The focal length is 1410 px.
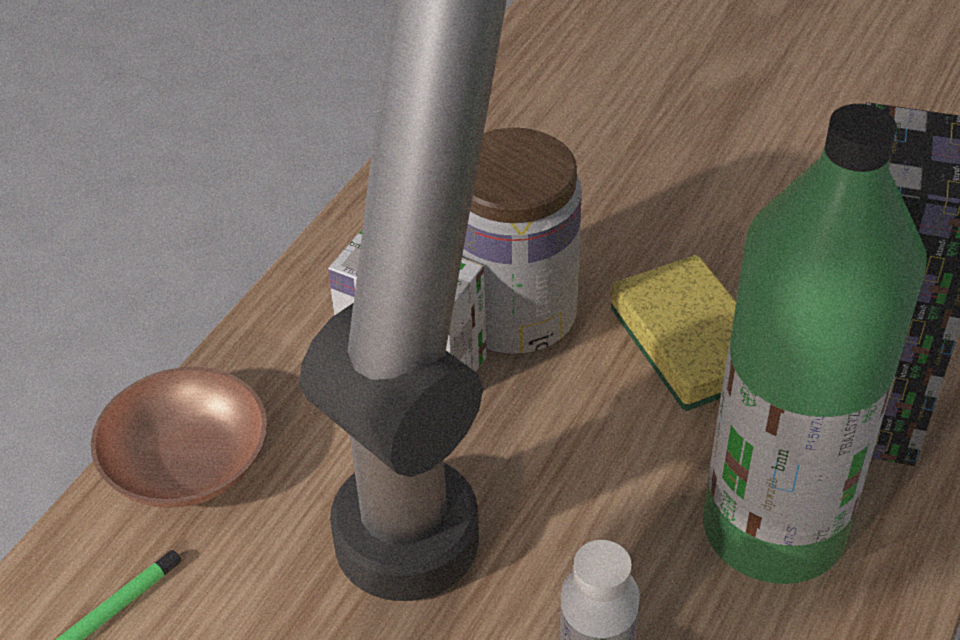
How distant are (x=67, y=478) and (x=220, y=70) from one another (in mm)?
963

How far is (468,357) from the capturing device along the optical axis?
93.5cm

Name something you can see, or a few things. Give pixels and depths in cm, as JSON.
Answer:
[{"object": "bottle", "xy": [813, 356], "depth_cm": 69.5}, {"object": "sponge", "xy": [679, 326], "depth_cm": 94.8}]

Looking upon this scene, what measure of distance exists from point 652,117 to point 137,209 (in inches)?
56.83

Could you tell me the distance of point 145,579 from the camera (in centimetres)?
83.9

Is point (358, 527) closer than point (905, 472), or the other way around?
point (358, 527)

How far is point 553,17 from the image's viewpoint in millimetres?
1244

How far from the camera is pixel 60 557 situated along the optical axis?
2.829 feet

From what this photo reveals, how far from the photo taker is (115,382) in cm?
212.6

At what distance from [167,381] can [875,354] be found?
1.517 feet

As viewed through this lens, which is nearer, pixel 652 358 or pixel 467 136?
pixel 467 136

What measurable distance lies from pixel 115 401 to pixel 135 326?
1333mm

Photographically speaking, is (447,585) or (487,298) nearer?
(447,585)

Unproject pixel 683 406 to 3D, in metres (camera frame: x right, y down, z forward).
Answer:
(0.134, 0.057, 0.928)

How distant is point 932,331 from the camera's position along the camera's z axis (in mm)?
809

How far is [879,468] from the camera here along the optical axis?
0.895 m

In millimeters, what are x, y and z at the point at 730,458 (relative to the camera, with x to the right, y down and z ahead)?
(140, 77, 789)

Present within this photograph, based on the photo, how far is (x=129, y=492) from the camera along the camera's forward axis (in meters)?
0.857
